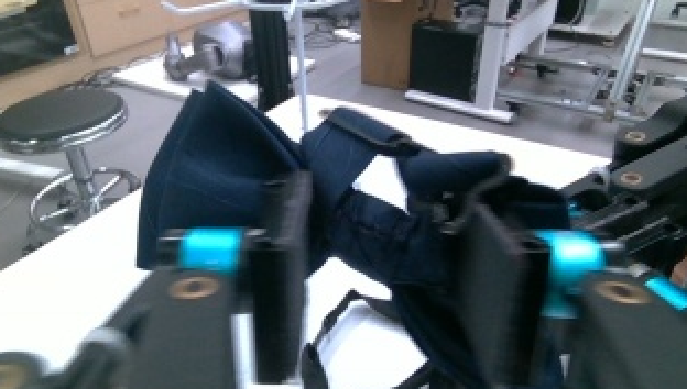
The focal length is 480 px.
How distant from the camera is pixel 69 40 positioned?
247.4 centimetres

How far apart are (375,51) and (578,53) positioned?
125.9 cm

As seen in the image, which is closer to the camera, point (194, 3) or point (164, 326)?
point (164, 326)

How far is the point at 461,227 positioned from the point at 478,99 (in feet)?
7.06

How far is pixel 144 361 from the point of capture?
0.183ft

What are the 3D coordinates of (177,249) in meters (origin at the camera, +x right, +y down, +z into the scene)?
(-0.029, 0.010, 0.083)

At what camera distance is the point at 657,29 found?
3.14 metres

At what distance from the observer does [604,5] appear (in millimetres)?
3428

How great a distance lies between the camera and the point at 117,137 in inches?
78.87

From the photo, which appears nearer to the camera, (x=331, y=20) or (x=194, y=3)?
(x=194, y=3)

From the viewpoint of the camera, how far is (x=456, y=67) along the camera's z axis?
2120 mm

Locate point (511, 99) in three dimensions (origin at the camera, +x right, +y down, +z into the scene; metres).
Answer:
(0.759, -0.428, 2.165)

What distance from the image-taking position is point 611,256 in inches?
3.09

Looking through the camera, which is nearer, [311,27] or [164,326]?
[164,326]

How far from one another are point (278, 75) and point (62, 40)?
165.7cm

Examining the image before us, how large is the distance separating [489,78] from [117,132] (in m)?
1.62

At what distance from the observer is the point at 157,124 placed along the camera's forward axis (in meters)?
2.11
